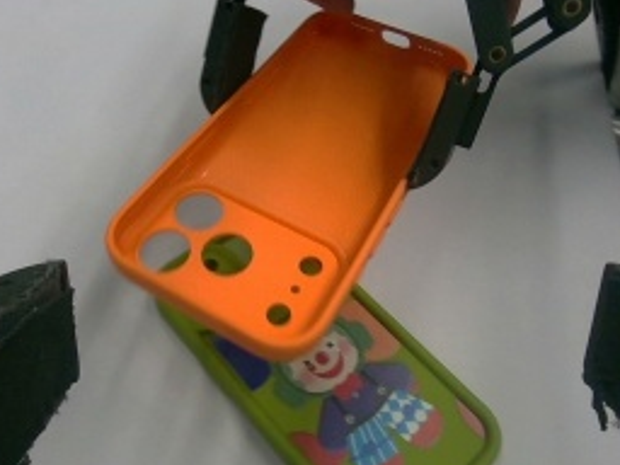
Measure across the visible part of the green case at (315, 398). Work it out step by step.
Real span ≈ 7.4 cm
Edges: (271, 443), (394, 319)
Span in pixels = sqrt((394 - 271)^2 + (443 - 319)^2) = 175 px
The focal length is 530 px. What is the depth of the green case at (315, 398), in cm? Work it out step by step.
Depth = focal length * real span / span in pixels = 530 * 7.4 / 175 = 22.4 cm
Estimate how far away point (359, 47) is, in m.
0.221
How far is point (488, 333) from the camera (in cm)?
24.6
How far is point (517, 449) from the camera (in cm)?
21.7
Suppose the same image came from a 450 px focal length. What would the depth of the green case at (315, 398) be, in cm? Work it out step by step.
Depth = focal length * real span / span in pixels = 450 * 7.4 / 175 = 19.0 cm
